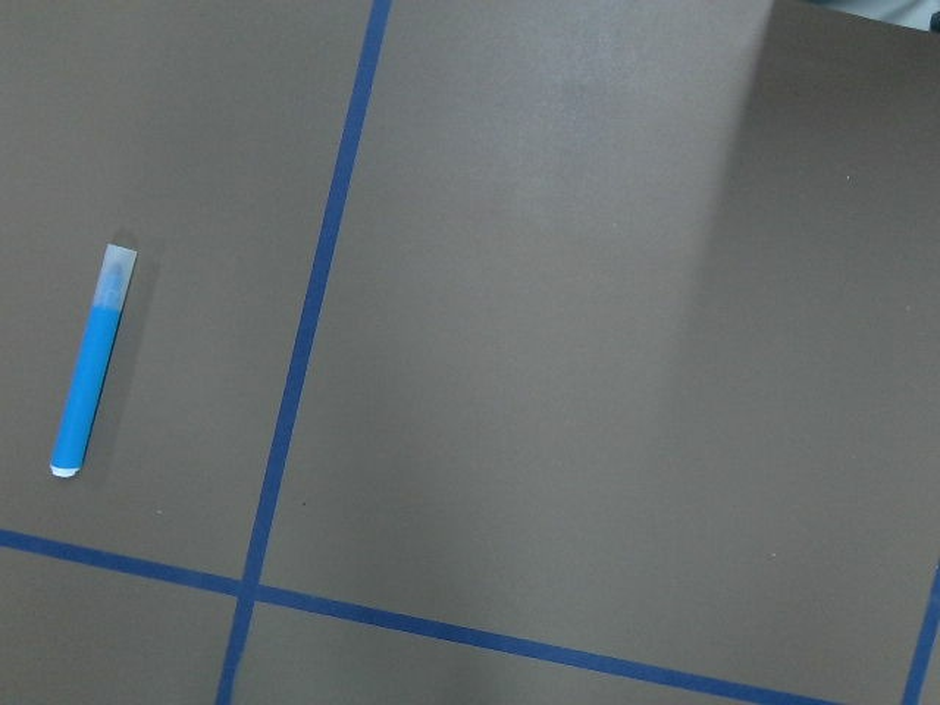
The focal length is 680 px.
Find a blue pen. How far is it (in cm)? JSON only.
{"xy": [93, 369], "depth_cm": 37.7}
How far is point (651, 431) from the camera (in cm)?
39.5
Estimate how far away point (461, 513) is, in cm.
39.5
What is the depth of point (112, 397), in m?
0.388
